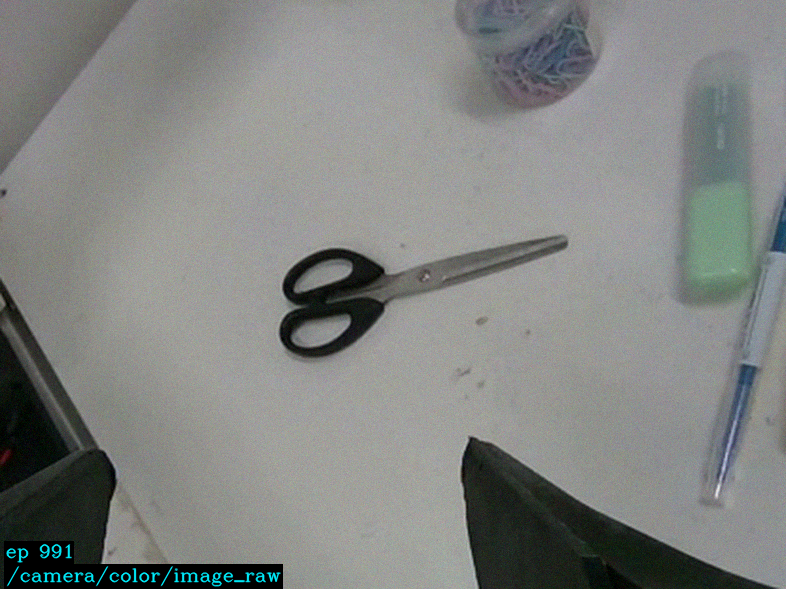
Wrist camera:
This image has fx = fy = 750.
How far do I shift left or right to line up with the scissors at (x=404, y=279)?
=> right: 0.054m
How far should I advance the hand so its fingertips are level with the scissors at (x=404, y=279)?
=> ~0.202m
